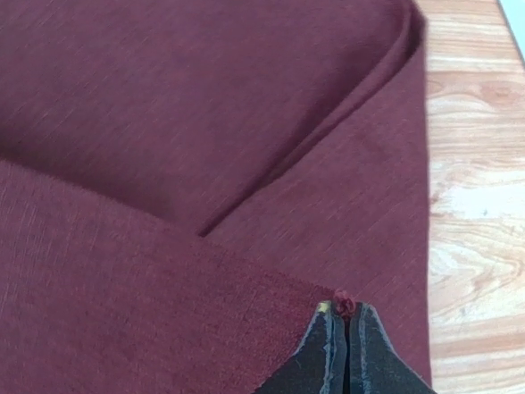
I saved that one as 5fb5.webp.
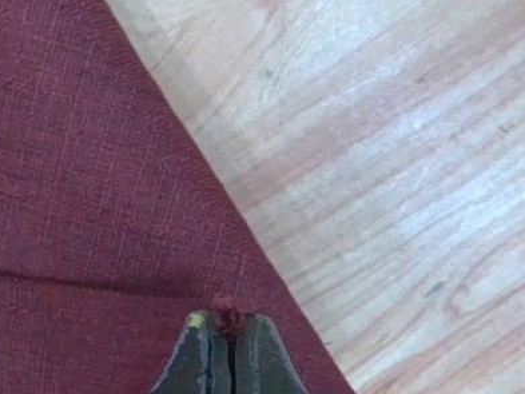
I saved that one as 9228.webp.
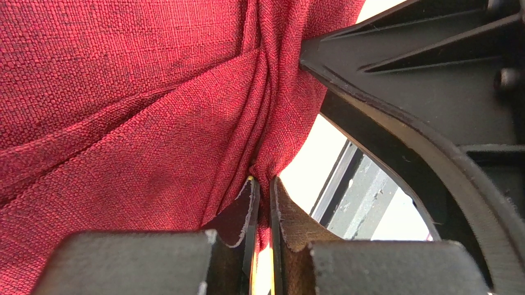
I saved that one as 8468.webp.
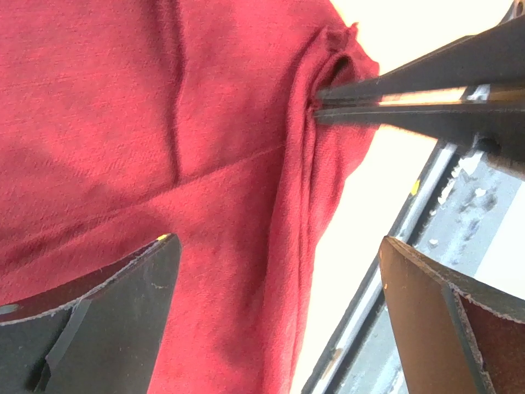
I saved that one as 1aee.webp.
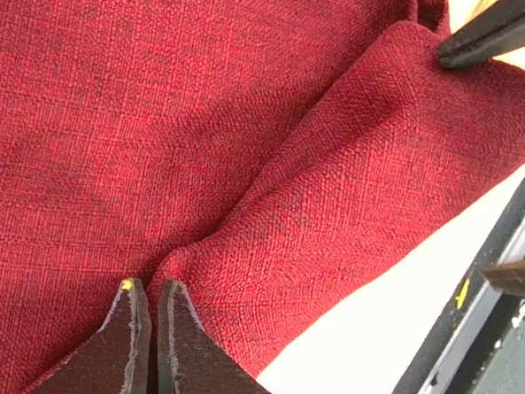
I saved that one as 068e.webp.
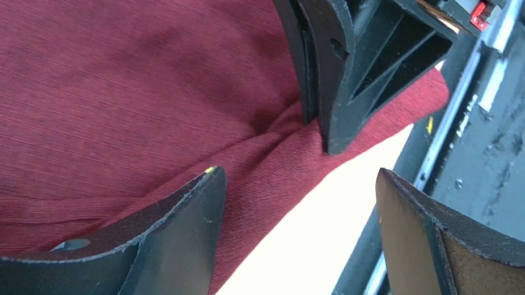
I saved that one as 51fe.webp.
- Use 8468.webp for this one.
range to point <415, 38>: 10.3 cm
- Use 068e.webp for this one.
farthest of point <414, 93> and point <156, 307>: point <414, 93>
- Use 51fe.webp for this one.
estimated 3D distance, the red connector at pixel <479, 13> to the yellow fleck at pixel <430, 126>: 15.8 cm
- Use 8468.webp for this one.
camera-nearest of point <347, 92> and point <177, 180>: point <347, 92>
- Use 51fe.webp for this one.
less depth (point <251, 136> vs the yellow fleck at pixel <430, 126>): point <251, 136>
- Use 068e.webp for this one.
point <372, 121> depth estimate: 16.6 cm
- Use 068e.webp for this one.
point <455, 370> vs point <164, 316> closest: point <164, 316>
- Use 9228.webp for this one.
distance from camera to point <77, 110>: 18.9 cm
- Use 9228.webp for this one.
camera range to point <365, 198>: 20.6 cm
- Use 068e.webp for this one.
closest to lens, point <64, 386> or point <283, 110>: point <64, 386>
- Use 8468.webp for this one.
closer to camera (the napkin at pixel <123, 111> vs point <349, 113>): the napkin at pixel <123, 111>
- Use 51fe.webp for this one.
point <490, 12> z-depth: 12.6 cm
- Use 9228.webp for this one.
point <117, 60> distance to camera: 18.8 cm
